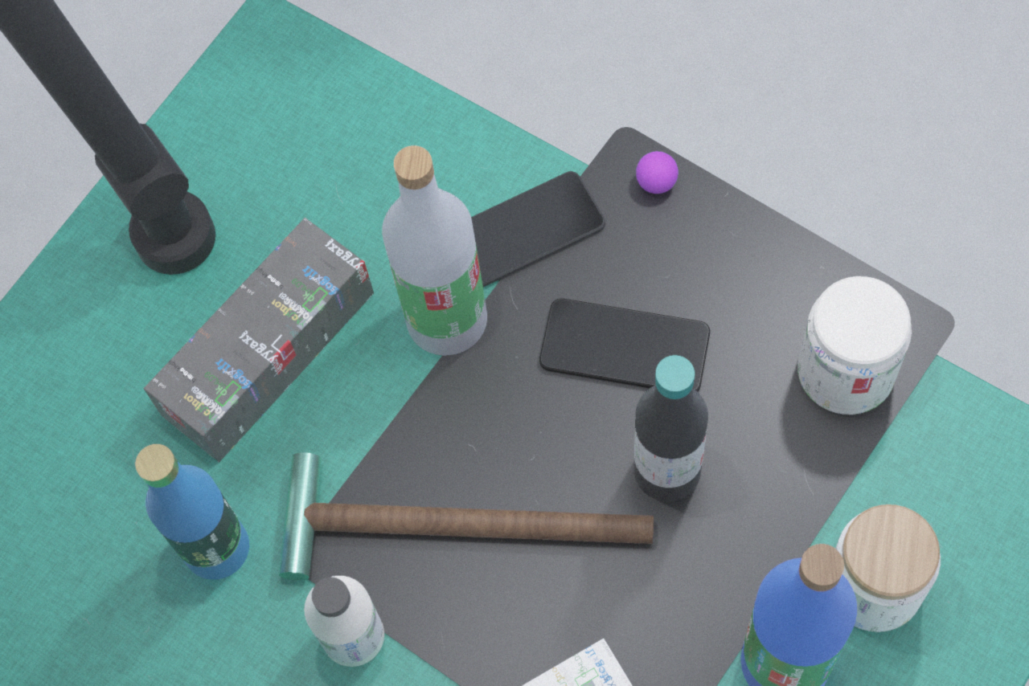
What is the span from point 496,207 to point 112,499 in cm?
44.8

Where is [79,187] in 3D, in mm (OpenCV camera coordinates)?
(-632, -226, 2600)

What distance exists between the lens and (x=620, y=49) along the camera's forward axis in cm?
264.2

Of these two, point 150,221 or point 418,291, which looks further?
point 150,221

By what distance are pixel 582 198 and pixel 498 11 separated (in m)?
1.04

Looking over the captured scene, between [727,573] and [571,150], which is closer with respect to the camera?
[727,573]

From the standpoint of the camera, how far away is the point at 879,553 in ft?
4.75

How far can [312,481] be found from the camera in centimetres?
159.1

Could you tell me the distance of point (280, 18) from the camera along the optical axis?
1813 mm

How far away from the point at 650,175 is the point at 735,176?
894mm

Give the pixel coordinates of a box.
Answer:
(260, 339)

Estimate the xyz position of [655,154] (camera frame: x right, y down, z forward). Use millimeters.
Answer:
(133, -177, 1685)

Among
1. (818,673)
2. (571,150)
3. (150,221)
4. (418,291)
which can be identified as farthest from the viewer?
(571,150)

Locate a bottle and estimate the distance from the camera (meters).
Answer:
[192,514], 1.447 meters

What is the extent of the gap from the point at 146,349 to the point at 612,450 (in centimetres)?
44.8

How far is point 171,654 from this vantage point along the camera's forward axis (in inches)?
61.51

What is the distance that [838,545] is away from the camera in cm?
147.3

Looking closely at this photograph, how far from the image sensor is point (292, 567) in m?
1.56

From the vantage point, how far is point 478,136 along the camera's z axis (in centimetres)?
174.8
